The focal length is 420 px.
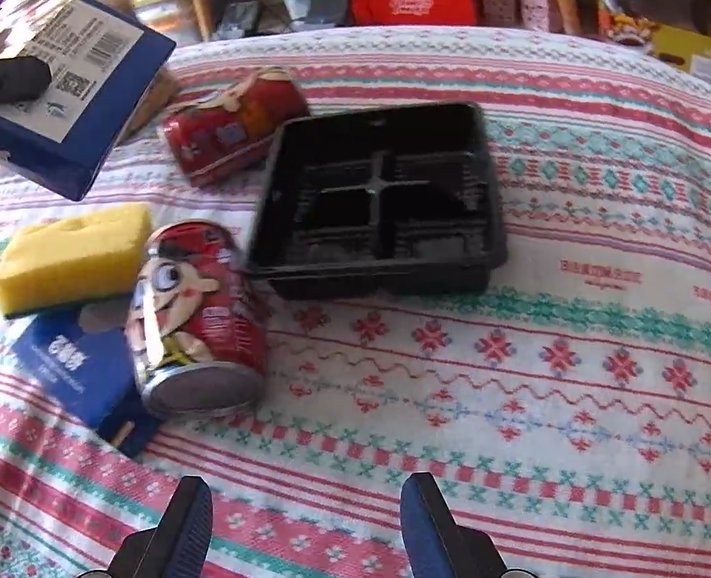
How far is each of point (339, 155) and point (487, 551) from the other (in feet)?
0.733

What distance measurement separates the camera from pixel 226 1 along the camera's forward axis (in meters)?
0.972

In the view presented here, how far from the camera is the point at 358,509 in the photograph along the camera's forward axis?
0.561 feet

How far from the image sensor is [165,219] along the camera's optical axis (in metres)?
0.287

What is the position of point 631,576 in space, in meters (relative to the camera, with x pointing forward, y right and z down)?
(0.134, 0.109, 0.103)

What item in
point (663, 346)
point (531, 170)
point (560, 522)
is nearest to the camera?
point (560, 522)

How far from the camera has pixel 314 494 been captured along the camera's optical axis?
17.7cm

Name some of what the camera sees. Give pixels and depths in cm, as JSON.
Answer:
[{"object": "yellow sponge", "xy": [73, 257], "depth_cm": 21.0}, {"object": "flat blue box", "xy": [77, 366], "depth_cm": 19.9}, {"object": "red cartoon can", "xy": [195, 318], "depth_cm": 17.4}]

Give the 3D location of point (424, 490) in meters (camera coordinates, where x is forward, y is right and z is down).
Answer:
(0.100, 0.016, 0.045)

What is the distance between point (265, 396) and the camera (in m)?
0.204

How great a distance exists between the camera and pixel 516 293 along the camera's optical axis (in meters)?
0.213

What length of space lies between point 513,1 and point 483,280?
1.001 m

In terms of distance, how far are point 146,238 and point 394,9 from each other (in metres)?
0.958

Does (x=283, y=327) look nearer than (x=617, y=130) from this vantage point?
Yes

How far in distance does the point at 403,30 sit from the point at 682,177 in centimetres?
25.9

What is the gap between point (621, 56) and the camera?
0.313 metres

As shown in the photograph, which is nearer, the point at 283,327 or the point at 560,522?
the point at 560,522

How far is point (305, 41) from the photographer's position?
397mm
